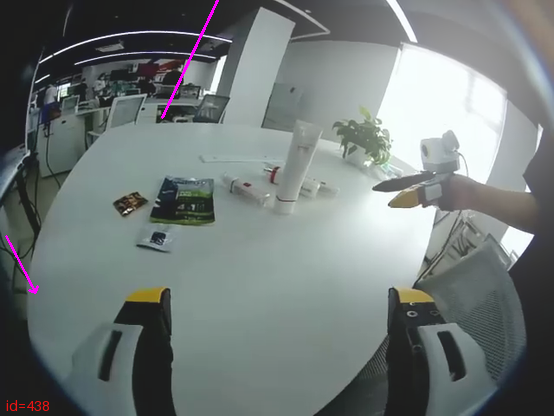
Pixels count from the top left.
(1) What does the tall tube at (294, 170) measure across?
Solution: Approximately 4.3 centimeters.
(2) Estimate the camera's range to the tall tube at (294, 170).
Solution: Approximately 32.7 centimeters.
